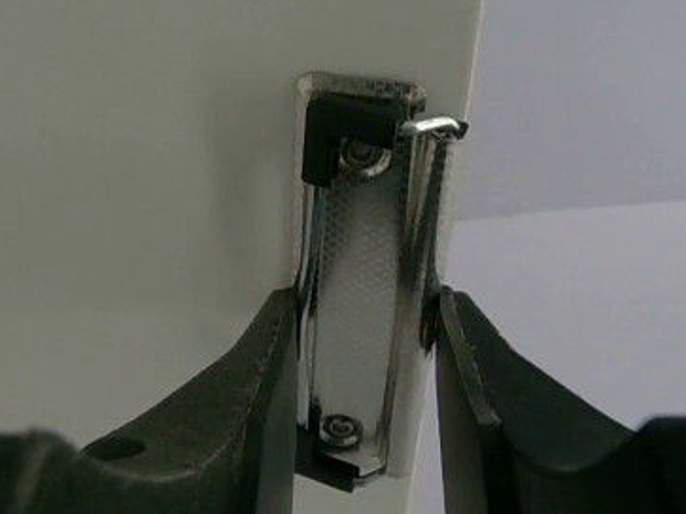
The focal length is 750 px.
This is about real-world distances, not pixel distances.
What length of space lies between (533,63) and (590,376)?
0.587 feet

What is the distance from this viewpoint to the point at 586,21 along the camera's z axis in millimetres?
411

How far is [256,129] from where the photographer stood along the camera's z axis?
0.142m

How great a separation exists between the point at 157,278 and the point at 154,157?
0.091 feet

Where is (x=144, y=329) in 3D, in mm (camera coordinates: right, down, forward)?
(-44, 16, 168)

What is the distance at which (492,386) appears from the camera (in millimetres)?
94

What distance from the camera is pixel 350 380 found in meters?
0.154

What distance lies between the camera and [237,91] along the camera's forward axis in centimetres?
13.9

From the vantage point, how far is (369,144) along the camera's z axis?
129mm

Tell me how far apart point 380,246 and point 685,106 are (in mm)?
409

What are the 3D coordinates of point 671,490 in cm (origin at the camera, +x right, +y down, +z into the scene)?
(1.6, 1.1, 3.6)

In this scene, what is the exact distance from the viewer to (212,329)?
0.543 ft

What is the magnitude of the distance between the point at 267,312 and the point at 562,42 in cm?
34.6

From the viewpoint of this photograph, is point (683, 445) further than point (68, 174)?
No

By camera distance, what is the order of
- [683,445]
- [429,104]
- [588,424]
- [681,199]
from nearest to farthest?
[683,445]
[588,424]
[429,104]
[681,199]

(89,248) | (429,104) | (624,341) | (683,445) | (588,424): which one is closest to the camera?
(683,445)

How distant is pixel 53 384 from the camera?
0.178m

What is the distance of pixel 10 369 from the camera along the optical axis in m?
0.178

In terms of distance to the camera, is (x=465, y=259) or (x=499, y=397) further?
(x=465, y=259)

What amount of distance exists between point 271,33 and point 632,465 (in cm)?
11.0

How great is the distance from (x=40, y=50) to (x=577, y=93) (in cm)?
36.7

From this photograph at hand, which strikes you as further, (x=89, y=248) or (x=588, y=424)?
(x=89, y=248)

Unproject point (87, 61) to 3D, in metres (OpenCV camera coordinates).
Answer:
(-0.048, -0.037, 0.139)
